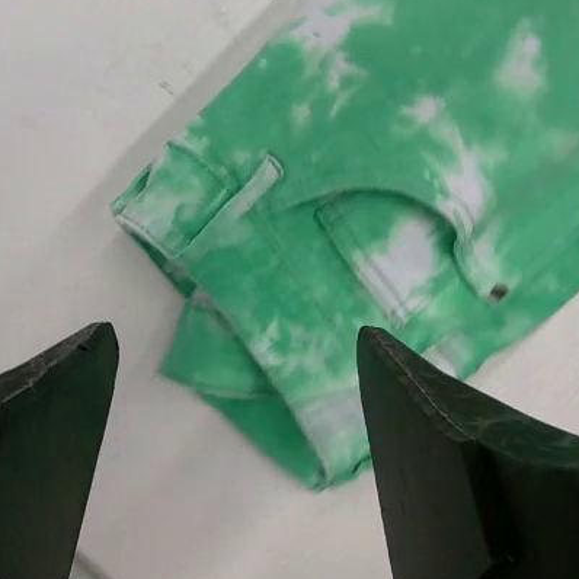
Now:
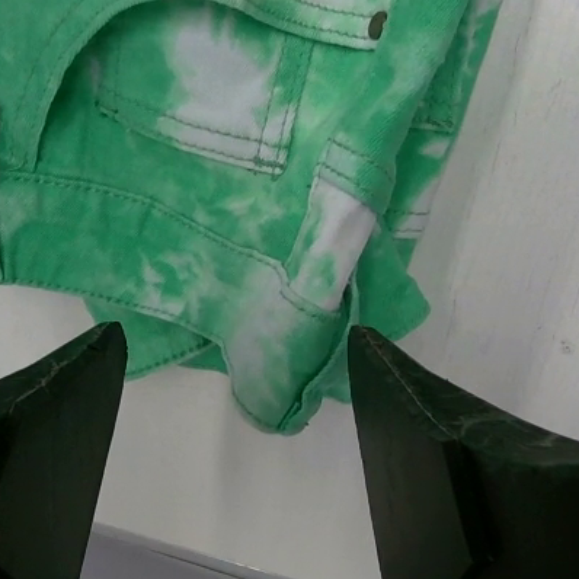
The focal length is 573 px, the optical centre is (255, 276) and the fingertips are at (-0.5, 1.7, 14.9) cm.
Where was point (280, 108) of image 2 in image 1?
[424, 294]
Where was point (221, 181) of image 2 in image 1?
[359, 306]
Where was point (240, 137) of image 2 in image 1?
[394, 293]
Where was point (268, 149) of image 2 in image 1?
[403, 310]
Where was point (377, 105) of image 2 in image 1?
[490, 335]
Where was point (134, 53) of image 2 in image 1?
[373, 208]
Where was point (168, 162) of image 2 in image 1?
[331, 271]
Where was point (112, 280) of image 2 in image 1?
[248, 317]
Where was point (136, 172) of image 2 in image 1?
[305, 262]
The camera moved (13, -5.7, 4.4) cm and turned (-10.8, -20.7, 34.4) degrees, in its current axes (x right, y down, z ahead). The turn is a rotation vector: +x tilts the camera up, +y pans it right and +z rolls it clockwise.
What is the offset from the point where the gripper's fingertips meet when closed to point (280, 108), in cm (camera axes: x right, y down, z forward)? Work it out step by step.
In image 1: (424, 294)
Lens distortion: small
With the camera's turn undone = (424, 294) rotated by (10.8, 20.7, -34.4) degrees = (623, -9)
Shift in x = 623 − 280 = 343 px
Pixels from centre = 623 − 255 = 368 px
Depth = (focal length × move right − pixels from centre × move ahead) ÷ shift = (573 × 13 − 368 × 4.4) ÷ 343 = (7449 − 1619.2) ÷ 343 = 5829.8 ÷ 343 = 17.0 cm
Right of the camera = (x − centre x) × depth ÷ focal length = (280 − 255) × 17.0 ÷ 573 = 0.7 cm
Down from the camera = (y − centre y) × depth ÷ focal length = (108 − 276) × 17.0 ÷ 573 = -5.0 cm
Offset = (right, down, depth) − fingertips = (0.7, -5.0, 17.0) − (-0.5, 1.7, 14.9) = (1.2, -6.7, 2.1) cm
Between the fingers? no
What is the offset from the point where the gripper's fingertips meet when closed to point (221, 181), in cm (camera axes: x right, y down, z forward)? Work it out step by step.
In image 1: (359, 306)
Lens distortion: small
With the camera's turn undone = (359, 306) rotated by (10.8, 20.7, -34.4) degrees = (554, 56)
Shift in x = 554 − 221 = 333 px
Pixels from centre = 554 − 255 = 299 px
Depth = (focal length × move right − pixels from centre × move ahead) ÷ shift = (573 × 13 − 299 × 4.4) ÷ 333 = (7449 − 1315.6) ÷ 333 = 6133.4 ÷ 333 = 18.4 cm
Right of the camera = (x − centre x) × depth ÷ focal length = (221 − 255) × 18.4 ÷ 573 = -1.1 cm
Down from the camera = (y − centre y) × depth ÷ focal length = (181 − 276) × 18.4 ÷ 573 = -3.1 cm
Offset = (right, down, depth) − fingertips = (-1.1, -3.1, 18.4) − (-0.5, 1.7, 14.9) = (-0.6, -4.8, 3.5) cm
Between the fingers? no
